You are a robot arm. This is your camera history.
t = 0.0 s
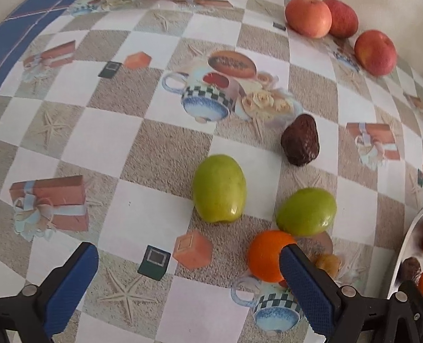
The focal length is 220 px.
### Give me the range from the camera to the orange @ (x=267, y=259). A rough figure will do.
Roughly 134 millimeters.

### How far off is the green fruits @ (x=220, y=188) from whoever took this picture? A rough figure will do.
Roughly 138 millimeters.

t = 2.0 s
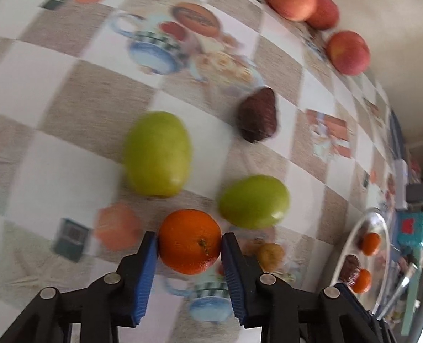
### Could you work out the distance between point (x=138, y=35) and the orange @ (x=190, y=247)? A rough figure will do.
Roughly 157 millimeters.

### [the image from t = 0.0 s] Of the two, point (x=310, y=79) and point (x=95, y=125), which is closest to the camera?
Point (x=95, y=125).

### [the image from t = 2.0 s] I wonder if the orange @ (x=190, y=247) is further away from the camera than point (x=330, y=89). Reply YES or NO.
NO.

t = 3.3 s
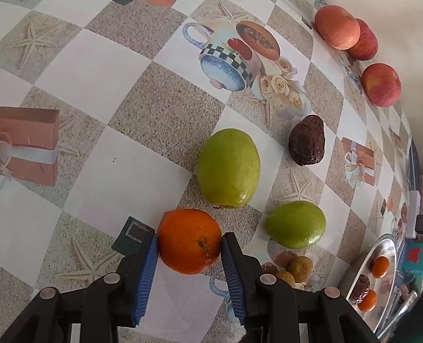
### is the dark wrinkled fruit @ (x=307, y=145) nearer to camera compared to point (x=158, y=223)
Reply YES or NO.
NO.

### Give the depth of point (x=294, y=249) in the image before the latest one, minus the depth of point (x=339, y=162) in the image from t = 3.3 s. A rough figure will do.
-30 millimeters.

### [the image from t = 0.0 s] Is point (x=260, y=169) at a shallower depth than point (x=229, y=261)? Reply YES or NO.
NO.

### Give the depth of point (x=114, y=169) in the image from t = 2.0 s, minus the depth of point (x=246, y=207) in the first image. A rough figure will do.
-48 millimeters.

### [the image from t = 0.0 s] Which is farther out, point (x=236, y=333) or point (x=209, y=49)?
Point (x=209, y=49).

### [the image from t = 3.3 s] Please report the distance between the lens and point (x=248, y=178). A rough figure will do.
Roughly 121 millimeters.

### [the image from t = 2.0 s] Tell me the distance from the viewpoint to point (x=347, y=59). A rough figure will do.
Roughly 248 millimeters.

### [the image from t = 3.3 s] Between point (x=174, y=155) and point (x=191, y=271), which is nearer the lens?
Point (x=191, y=271).

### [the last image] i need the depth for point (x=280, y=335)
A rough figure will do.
Roughly 48 millimeters.

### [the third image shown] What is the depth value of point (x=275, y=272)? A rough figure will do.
Roughly 168 millimeters.

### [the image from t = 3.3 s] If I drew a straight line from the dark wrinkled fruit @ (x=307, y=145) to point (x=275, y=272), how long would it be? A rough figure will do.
Roughly 108 millimeters.

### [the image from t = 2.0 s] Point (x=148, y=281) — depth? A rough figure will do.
Roughly 85 millimeters.

